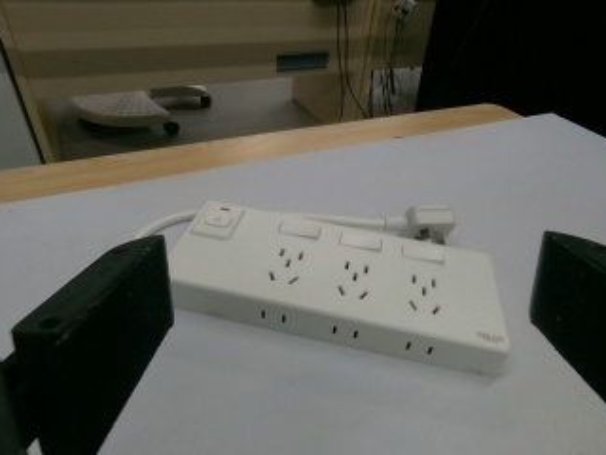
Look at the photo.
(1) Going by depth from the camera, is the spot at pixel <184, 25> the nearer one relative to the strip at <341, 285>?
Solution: no
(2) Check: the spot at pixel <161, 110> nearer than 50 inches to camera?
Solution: no
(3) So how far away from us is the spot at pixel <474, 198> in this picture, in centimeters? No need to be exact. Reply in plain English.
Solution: From the viewpoint of this photo, the spot at pixel <474, 198> is 40 centimeters away.
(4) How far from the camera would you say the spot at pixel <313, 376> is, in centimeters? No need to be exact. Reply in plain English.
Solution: Looking through the camera, the spot at pixel <313, 376> is about 23 centimeters away.
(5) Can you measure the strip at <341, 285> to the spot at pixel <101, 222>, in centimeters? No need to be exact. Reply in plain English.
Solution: The distance from the strip at <341, 285> to the spot at pixel <101, 222> is 20 centimeters.
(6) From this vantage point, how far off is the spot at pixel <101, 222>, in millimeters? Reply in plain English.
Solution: The camera is separated from the spot at pixel <101, 222> by 324 millimeters.
